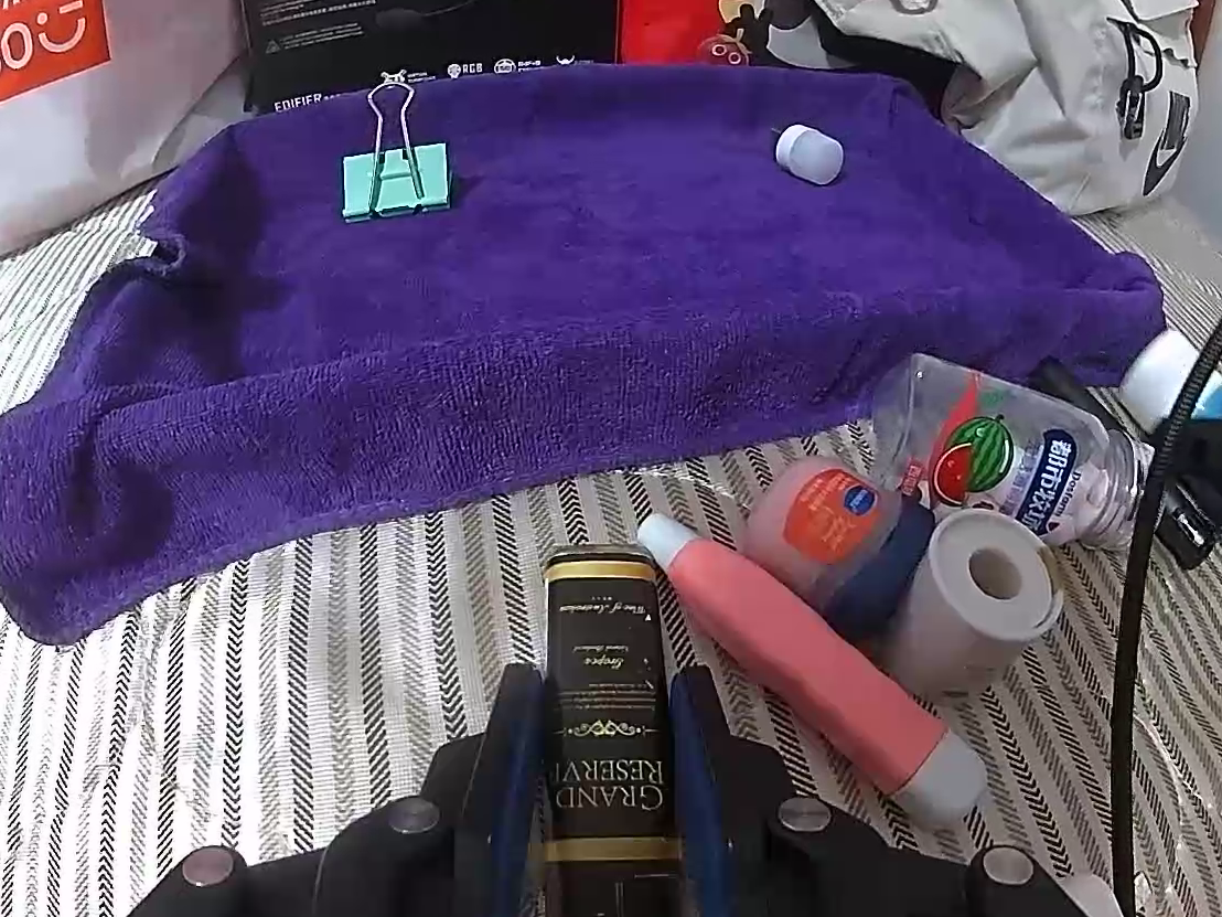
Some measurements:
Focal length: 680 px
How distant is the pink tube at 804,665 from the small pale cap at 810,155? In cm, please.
I'd say 23.1 centimeters.
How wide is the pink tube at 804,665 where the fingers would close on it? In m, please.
The pink tube at 804,665: about 0.016 meters.
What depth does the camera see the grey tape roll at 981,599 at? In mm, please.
Maybe 109 millimeters.
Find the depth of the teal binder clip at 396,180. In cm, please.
Depth: 22.7 centimeters.
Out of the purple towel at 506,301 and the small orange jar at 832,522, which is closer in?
Should be the small orange jar.
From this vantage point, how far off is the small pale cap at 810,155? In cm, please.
Estimated at 25.2 centimeters.
